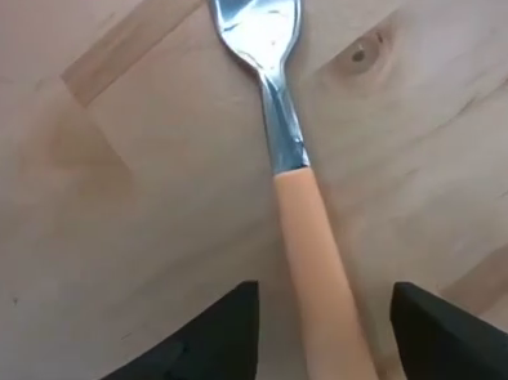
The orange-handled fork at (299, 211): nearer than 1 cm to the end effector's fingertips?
no

